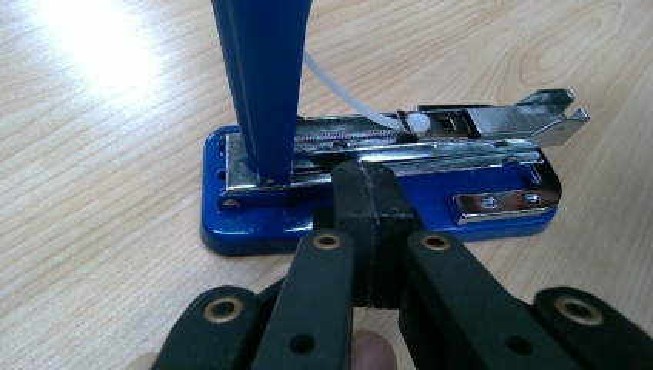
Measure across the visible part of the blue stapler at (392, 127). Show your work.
Real span ≈ 12.9 cm
Edges: (225, 127), (579, 127)
Apparent span = 579 - 225 = 354 px
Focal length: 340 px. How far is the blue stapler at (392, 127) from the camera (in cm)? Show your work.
Distance = focal length · real span / apparent span = 340 · 12.9 / 354 = 12.4 cm
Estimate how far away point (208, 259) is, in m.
0.109
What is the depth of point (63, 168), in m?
0.121
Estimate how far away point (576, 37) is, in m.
0.223
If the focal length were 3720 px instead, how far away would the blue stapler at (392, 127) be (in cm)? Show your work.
Distance = focal length · real span / apparent span = 3720 · 12.9 / 354 = 135.6 cm
